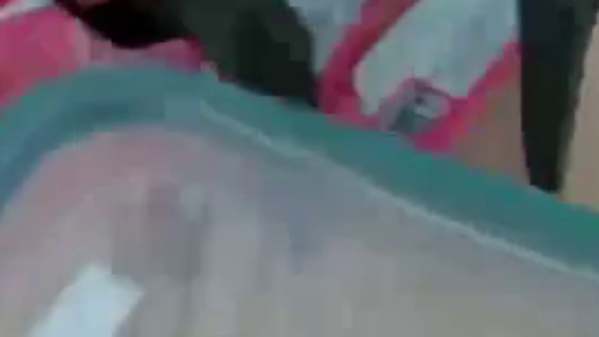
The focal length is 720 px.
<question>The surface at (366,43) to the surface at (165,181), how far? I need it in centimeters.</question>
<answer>6.4</answer>
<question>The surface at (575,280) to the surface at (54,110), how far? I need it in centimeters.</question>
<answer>13.5</answer>
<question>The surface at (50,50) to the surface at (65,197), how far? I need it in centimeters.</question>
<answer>4.7</answer>
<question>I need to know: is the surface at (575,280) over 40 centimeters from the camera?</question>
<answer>no</answer>
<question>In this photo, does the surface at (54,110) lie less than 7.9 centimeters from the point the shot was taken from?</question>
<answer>no</answer>
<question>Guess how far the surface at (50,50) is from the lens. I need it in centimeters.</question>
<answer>20.9</answer>
